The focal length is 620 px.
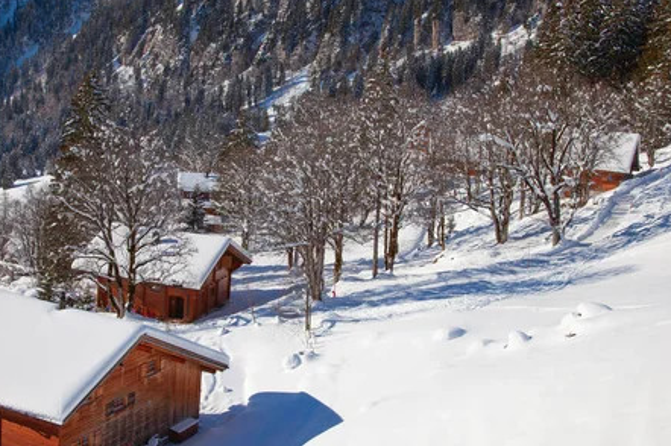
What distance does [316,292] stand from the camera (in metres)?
27.8

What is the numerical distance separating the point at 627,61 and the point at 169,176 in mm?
45041

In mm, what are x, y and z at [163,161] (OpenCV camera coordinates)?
(-8494, -3030, 30023)

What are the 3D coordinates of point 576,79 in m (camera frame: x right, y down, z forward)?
(15.82, -9.47, 42.33)

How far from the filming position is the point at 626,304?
57.4 ft

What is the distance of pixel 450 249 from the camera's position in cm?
3661

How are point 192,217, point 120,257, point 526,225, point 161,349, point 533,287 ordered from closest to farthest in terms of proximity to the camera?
point 161,349, point 533,287, point 120,257, point 526,225, point 192,217

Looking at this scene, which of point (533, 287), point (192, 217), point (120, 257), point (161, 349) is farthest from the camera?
point (192, 217)

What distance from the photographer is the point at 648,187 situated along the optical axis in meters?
39.0

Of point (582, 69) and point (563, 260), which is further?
point (582, 69)

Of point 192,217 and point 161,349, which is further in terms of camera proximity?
point 192,217

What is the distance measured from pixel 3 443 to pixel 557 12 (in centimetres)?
5897

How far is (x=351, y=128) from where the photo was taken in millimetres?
35390

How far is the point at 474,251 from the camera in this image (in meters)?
31.9

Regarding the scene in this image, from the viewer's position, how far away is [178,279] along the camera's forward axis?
3051cm

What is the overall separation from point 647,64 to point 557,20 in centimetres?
857

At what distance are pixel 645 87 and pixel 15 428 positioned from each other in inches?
1978

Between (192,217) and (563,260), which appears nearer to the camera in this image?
(563,260)

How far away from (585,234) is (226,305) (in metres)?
19.0

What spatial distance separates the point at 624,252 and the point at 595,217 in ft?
22.8

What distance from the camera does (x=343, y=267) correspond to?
121 ft

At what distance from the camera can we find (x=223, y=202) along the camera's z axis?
4596 cm

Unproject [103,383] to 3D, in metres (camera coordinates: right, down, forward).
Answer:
(-5.90, 4.08, 15.39)
